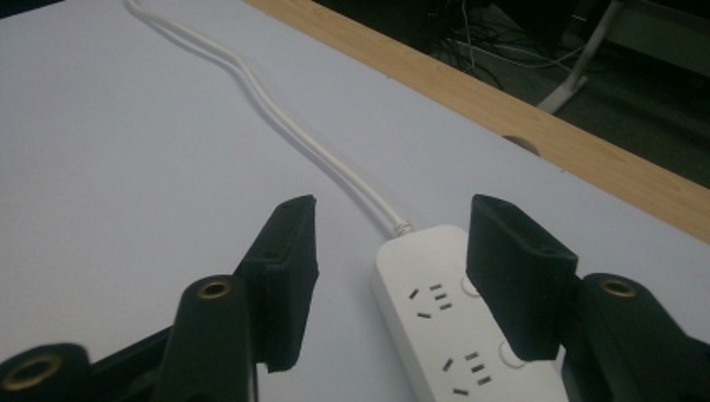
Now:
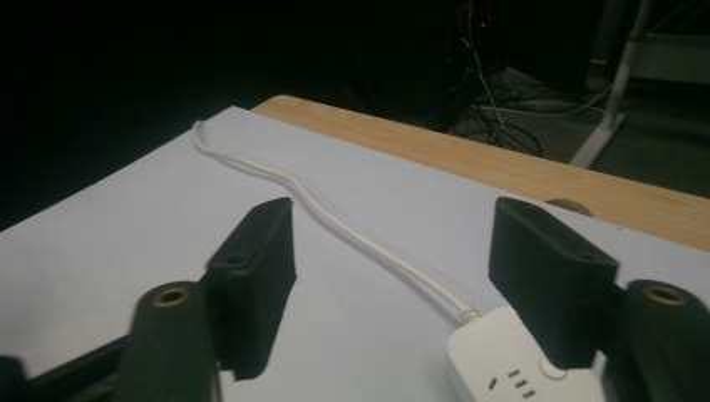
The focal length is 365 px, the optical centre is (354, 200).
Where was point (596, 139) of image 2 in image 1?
[556, 98]
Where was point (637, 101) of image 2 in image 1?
[602, 67]
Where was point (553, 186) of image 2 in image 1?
[511, 123]
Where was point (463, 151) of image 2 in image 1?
[430, 71]
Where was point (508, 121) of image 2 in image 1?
[479, 62]
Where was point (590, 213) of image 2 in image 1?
[538, 154]
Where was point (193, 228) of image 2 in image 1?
[115, 99]
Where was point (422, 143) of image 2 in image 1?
[390, 54]
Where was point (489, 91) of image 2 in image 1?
[468, 26]
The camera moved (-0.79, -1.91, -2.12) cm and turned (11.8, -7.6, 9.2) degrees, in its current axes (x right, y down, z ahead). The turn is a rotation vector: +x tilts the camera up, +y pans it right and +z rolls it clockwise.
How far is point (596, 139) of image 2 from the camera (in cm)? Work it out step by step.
Match in image 1: (556, 98)
Lens distortion: small
With the camera's turn undone = (556, 98) rotated by (-11.8, 7.6, -9.2) degrees = (599, 135)
Disparity in y = 135 - 139 = -4 px, too small to triangulate
Depth by eye ≈ 141.9 cm
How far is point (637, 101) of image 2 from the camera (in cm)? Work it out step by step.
Match in image 1: (602, 67)
Lens distortion: small
With the camera's turn undone = (602, 67) rotated by (-11.8, 7.6, -9.2) degrees = (640, 96)
Disparity in y = 96 - 101 = -5 px, too small to triangulate
Depth by eye ≈ 162.3 cm
